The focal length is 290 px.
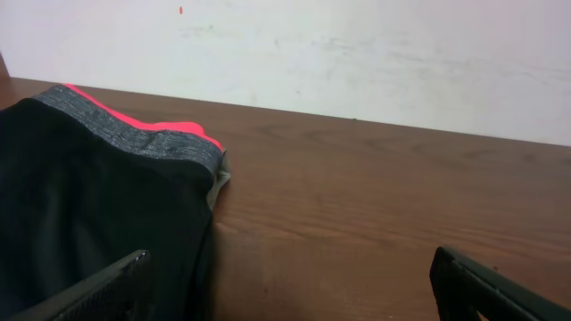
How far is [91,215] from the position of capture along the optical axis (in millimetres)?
193

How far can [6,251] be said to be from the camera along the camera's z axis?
0.542 feet

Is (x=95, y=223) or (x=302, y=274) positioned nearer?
(x=95, y=223)

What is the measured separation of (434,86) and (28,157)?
0.614 metres

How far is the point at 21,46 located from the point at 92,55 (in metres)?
0.132

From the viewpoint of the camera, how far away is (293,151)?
0.475 metres

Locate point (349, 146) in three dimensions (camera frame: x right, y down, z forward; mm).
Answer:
(108, -25, 510)

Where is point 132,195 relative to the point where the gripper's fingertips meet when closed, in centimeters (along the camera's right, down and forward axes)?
(-11.6, -0.8, 12.1)

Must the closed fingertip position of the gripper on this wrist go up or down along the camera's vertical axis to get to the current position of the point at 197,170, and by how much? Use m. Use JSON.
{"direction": "up", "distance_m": 0.025}

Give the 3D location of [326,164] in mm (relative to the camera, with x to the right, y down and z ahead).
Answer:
(61, 5, 453)

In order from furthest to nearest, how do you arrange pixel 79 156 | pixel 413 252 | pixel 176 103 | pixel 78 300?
pixel 176 103 → pixel 413 252 → pixel 79 156 → pixel 78 300

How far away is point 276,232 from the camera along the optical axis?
324mm

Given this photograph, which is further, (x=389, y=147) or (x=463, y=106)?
(x=463, y=106)

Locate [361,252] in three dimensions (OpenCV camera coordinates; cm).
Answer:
(8.1, 10.0, 31.5)

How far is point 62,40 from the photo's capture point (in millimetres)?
543

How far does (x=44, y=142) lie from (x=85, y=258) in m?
0.111

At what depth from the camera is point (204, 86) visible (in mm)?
582

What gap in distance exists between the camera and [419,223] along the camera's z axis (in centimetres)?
36.6

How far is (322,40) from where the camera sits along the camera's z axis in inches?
20.80

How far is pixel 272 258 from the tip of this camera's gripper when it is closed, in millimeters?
210

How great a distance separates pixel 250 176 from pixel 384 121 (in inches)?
13.59

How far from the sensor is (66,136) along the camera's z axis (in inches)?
9.14

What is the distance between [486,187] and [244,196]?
1.256ft

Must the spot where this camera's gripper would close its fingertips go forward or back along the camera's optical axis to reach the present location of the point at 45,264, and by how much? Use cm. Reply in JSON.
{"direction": "forward", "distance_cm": 6.6}

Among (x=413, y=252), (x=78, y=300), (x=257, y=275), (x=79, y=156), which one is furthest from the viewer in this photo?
(x=413, y=252)

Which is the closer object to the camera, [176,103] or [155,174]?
[155,174]

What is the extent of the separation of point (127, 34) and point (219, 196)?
39.2 cm
